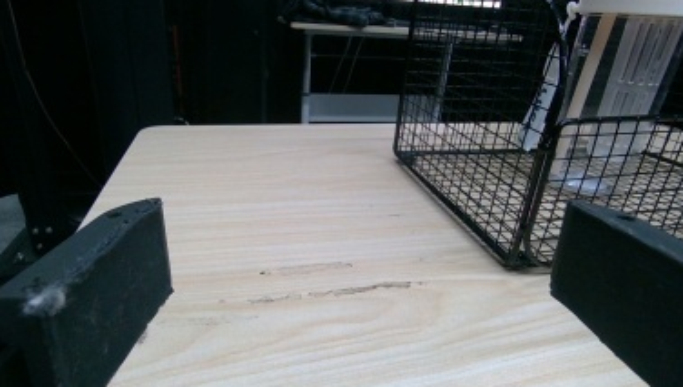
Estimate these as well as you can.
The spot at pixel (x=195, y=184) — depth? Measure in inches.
13.4 in

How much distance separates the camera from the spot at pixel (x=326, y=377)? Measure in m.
0.174 m

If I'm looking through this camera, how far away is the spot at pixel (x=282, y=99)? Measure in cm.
209.0 cm

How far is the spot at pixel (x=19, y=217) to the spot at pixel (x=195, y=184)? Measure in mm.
1583 mm

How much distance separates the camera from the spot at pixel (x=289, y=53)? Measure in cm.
199.2 cm

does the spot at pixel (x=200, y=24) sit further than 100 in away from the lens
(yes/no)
No

